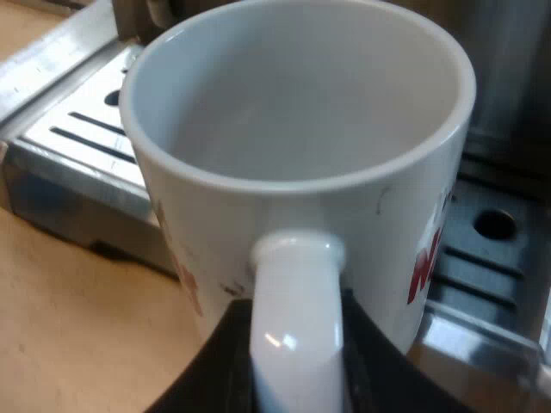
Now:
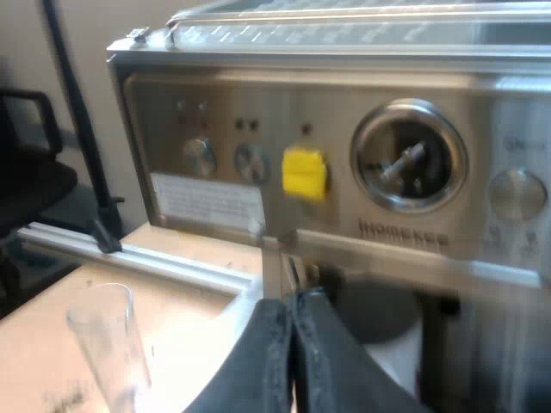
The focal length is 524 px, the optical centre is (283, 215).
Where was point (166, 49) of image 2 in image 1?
out of view
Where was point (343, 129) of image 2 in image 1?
out of view
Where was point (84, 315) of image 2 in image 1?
out of view
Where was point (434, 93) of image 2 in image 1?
out of view
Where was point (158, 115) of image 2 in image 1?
out of view
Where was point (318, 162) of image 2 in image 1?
out of view
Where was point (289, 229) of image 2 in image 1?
out of view
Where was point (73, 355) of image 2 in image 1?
out of view
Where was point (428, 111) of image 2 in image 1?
out of view
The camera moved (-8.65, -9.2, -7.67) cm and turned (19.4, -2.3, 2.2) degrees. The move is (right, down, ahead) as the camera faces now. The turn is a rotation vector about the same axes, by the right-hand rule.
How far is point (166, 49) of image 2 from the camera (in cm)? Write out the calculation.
Same point in image 1: out of view, so can't triangulate
Estimated depth ≈ 25.0 cm
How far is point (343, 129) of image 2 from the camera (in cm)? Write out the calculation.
Same point in image 1: out of view, so can't triangulate
Estimated depth ≈ 22.1 cm
